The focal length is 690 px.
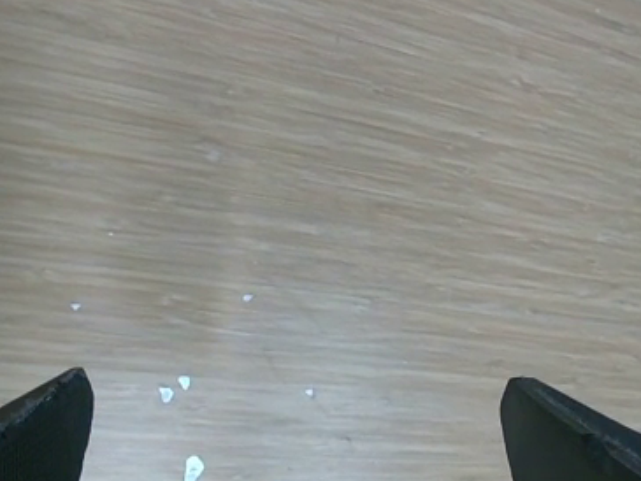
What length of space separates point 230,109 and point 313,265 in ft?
0.288

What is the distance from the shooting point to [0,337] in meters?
0.303

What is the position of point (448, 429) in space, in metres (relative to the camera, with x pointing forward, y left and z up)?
(0.385, -0.073, -0.108)

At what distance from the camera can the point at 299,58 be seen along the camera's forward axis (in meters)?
0.358

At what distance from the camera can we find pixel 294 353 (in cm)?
35.3

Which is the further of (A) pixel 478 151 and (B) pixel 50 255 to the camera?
(A) pixel 478 151

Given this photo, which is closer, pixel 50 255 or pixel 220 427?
pixel 50 255

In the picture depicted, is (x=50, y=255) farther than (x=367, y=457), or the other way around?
(x=367, y=457)

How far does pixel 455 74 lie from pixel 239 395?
0.692ft

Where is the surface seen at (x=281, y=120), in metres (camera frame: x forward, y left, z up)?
(0.354, 0.019, 0.060)

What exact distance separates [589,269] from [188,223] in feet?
0.808

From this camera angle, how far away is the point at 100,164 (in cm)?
32.2

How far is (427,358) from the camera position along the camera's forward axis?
0.381 meters

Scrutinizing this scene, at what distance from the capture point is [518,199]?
405mm

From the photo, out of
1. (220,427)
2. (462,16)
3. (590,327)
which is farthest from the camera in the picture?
(590,327)

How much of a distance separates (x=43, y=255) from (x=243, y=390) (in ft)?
0.377

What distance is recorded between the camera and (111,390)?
31.9cm

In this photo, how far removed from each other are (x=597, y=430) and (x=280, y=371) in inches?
10.02

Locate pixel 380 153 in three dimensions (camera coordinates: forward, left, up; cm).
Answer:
(37.4, -3.2, 4.6)

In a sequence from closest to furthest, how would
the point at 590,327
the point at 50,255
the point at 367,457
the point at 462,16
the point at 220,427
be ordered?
the point at 50,255 < the point at 220,427 < the point at 367,457 < the point at 462,16 < the point at 590,327

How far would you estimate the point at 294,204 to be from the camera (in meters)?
0.355

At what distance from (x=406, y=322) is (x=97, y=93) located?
19.4 centimetres

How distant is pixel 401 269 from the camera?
0.376 m
